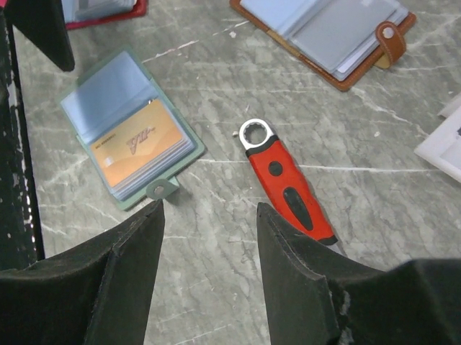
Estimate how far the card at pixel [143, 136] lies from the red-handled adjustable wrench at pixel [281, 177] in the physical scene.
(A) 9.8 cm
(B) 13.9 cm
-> B
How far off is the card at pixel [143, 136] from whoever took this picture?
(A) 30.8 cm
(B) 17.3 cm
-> A
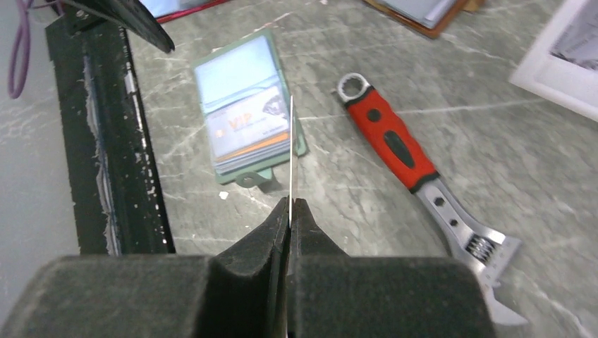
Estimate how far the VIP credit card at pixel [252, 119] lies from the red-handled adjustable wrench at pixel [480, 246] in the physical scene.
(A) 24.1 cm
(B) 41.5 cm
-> A
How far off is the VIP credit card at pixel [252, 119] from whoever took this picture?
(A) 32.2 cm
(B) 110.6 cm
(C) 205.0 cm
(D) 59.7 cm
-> A
